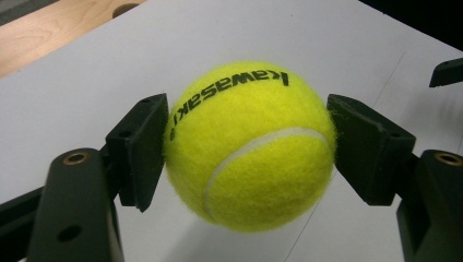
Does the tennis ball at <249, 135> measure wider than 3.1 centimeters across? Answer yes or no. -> Yes
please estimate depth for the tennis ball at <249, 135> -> ~0.077 meters
